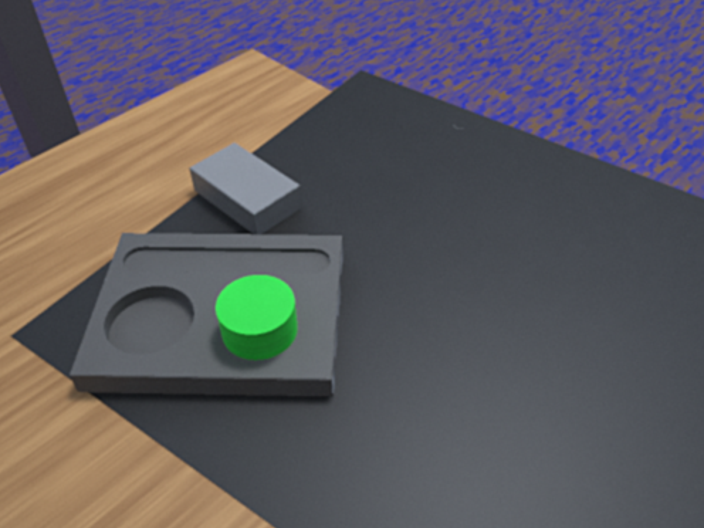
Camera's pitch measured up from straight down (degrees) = 44°
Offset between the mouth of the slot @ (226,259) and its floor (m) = 0.003 m
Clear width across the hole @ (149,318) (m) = 0.044 m
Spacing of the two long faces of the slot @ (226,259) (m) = 0.019 m
